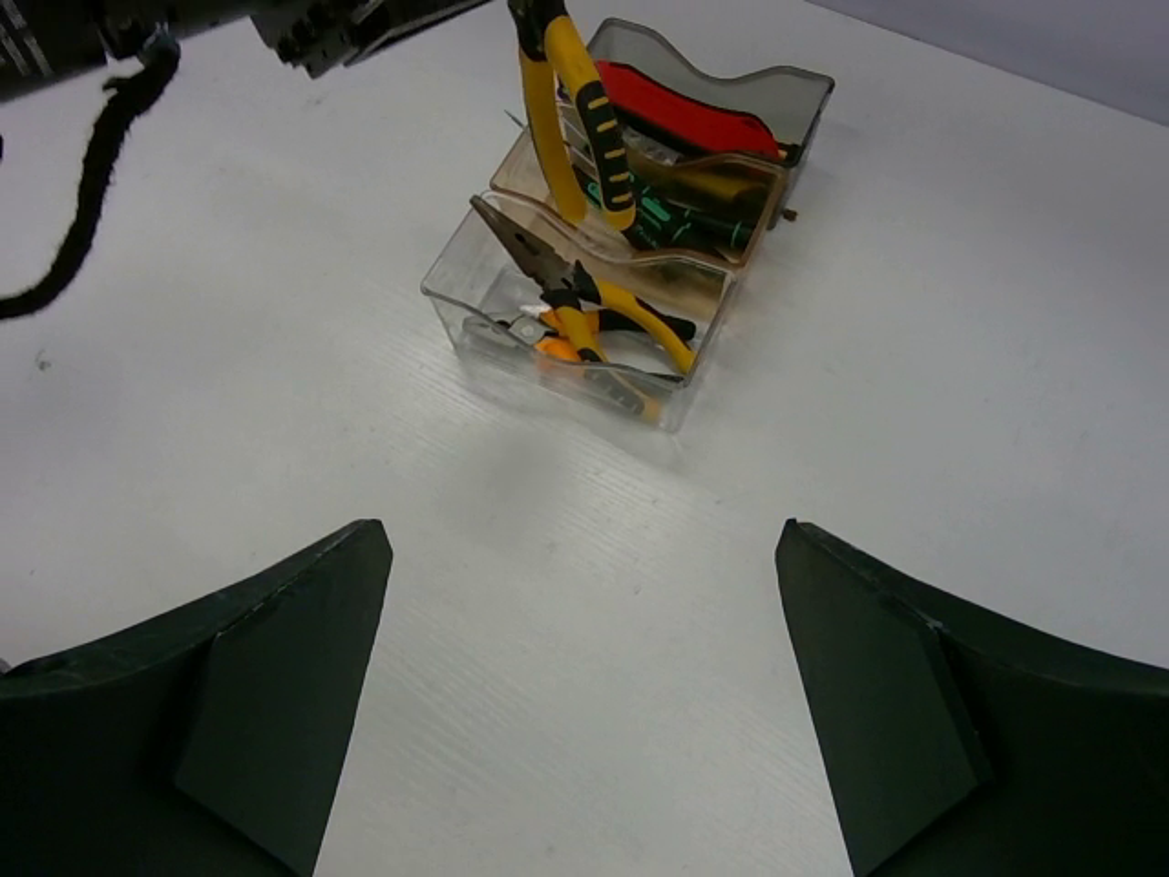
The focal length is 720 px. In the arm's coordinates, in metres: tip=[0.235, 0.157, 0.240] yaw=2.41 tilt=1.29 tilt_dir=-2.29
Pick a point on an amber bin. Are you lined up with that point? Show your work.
Amber bin: pixel (704, 218)
Spot straight below the gripper: (610, 675)
Offset right in the image: about 0.066 m
Offset up in the image: about 0.278 m
Image right, in the arm's axes = (cos(yaw), sin(yaw)) = (cos(2.41), sin(2.41)) = (-0.744, 0.668)
Image up, in the arm's axes = (-sin(yaw), cos(yaw)) = (-0.668, -0.744)
Move = offset right * image right + offset up * image up = 0.066 * (-0.744, 0.668) + 0.278 * (-0.668, -0.744) = (-0.235, -0.163) m
New position = tip + move = (0.235, 0.157) + (-0.235, -0.163) = (0.000, -0.006) m
Length of the move = sqrt((-0.235)^2 + (-0.163)^2) = 0.286 m
Lined up (within 0.02 m)? 0.286 >= 0.02, so no
